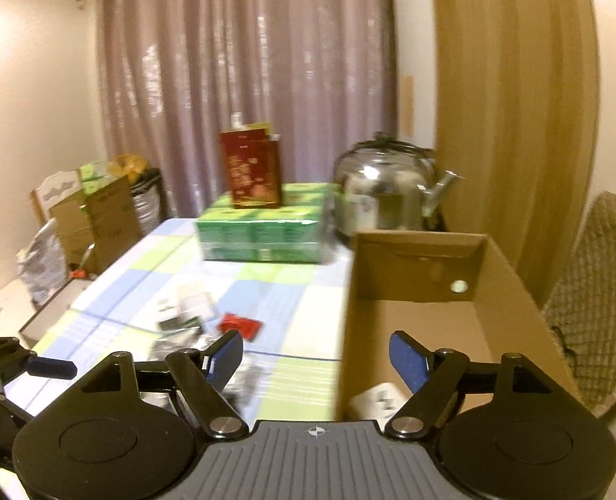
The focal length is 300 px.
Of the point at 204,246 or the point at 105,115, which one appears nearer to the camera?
the point at 204,246

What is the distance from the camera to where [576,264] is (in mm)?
592

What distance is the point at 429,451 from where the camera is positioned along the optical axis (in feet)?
0.152

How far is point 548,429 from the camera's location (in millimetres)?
42

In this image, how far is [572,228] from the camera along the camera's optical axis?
26.43 inches

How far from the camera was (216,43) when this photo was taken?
1291 mm

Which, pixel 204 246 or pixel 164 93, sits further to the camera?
pixel 164 93

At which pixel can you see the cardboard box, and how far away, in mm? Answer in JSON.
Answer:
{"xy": [420, 260], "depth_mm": 459}

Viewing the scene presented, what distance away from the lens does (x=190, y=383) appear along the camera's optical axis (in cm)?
6.9

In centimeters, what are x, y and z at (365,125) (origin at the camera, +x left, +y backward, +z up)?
(-28.3, -143.3, 61.8)

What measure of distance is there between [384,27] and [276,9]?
0.547 m

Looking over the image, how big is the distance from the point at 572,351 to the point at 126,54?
2.487m

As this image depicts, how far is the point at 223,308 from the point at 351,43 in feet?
4.516

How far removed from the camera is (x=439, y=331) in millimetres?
433

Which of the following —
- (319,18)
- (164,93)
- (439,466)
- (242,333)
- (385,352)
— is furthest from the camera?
(164,93)

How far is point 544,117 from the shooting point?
56.2 cm

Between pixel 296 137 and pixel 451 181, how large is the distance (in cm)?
117.6

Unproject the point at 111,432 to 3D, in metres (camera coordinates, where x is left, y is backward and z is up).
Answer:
(0.039, -0.044, -0.035)
